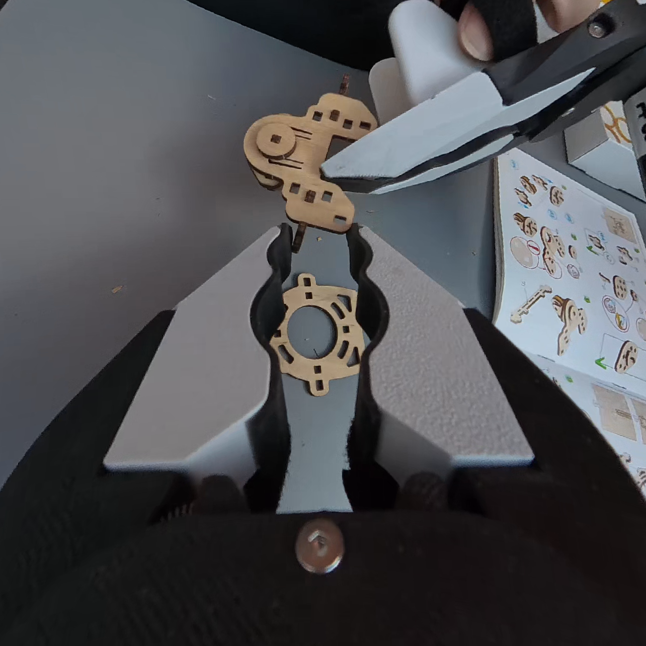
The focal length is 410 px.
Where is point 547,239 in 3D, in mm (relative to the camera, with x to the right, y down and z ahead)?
(145, -56, 256)

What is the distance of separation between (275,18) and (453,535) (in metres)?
0.255

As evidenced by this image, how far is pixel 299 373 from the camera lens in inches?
6.98

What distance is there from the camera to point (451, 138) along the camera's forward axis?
0.134m

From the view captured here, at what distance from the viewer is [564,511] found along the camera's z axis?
62 mm

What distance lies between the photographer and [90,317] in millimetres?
153

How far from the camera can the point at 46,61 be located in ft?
0.537

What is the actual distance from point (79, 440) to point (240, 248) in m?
0.123

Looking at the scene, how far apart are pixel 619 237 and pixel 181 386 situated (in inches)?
13.29

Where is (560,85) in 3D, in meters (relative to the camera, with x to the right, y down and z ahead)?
(0.082, -0.083, 0.129)

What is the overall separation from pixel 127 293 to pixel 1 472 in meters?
0.067

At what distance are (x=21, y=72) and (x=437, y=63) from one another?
0.567ft

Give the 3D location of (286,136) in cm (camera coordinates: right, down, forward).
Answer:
(-1.4, -6.9, 13.9)

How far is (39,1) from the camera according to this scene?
16.7cm

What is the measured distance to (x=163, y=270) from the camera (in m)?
0.166

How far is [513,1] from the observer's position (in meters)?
0.122

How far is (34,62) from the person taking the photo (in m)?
0.161

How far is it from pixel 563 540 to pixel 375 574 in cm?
2.7
